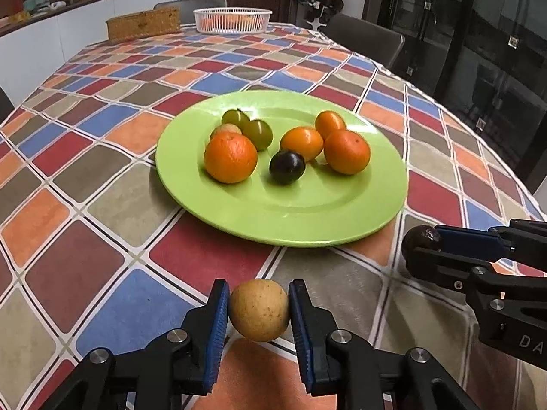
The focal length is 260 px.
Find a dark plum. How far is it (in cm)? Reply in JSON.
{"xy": [286, 167], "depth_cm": 19.2}
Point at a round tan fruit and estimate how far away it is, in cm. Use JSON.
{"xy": [259, 308], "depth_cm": 10.2}
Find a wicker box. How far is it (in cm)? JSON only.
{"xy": [143, 24], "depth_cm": 63.3}
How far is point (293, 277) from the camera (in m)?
0.158
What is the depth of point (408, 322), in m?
0.140
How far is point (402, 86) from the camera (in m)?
0.465
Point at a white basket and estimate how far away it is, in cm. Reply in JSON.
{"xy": [232, 19], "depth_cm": 63.4}
